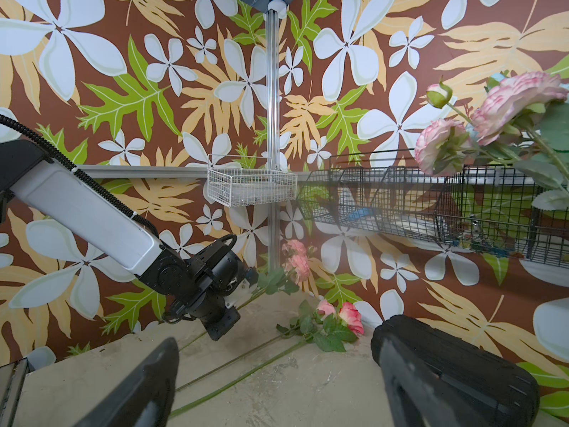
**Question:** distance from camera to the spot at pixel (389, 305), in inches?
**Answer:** approx. 26.0 in

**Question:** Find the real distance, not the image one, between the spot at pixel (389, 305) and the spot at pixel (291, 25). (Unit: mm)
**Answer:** approx. 889 mm

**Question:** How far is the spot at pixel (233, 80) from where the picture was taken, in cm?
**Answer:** approx. 80.8 cm

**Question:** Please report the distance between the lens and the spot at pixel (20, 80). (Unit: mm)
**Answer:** approx. 480 mm

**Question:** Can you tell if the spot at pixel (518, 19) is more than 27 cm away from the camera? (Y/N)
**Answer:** Y

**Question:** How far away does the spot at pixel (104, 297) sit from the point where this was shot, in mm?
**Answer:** approx. 627 mm

